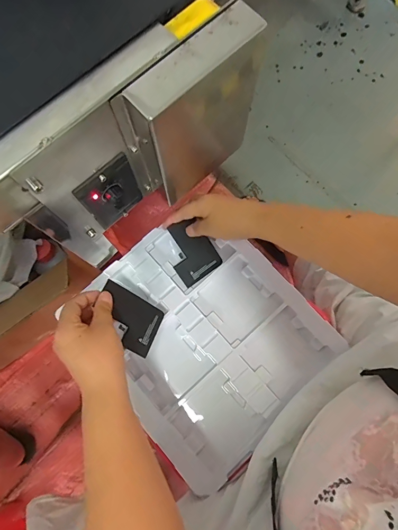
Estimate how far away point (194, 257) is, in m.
0.472
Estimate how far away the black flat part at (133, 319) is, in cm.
42.4
